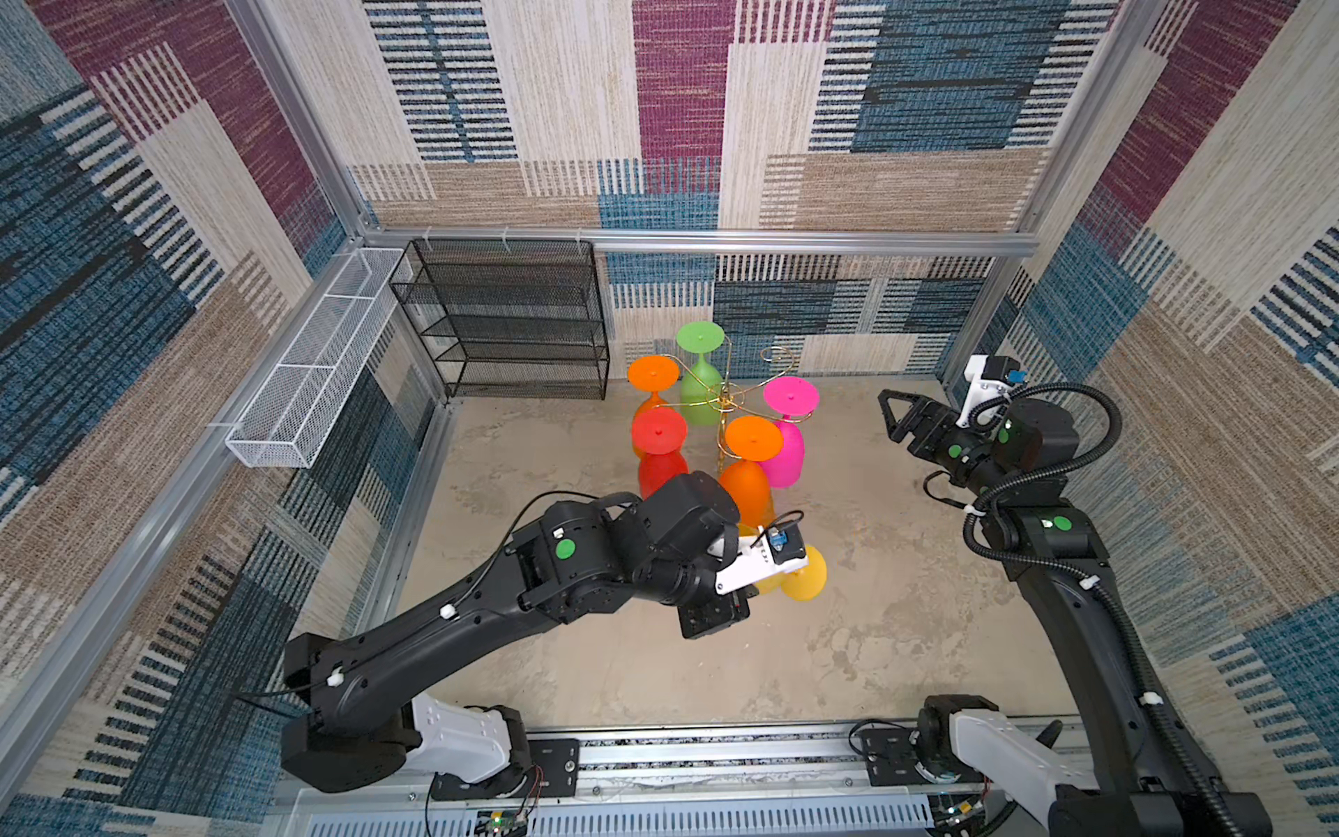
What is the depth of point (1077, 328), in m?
0.870
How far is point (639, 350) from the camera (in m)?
1.210
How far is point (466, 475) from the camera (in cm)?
109.3
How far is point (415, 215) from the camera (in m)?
0.940
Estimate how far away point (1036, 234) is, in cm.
96.2
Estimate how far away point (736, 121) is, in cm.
82.9
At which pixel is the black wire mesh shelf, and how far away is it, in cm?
(503, 319), 112.7 cm
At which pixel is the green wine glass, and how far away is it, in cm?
(700, 404), 77.3 cm
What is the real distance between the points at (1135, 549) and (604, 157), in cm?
101.1
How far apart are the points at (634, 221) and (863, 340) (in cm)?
58.6
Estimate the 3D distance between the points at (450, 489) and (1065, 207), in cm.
122.4
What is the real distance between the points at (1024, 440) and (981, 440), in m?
0.086
